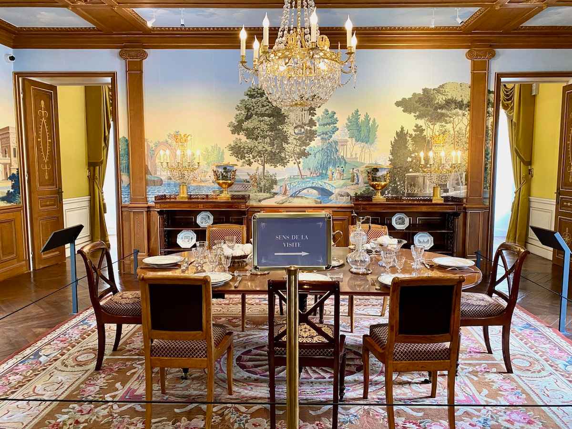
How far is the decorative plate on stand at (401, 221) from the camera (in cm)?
632.4
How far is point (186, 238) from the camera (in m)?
6.152
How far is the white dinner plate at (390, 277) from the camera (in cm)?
310.0
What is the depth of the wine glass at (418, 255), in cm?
334.8
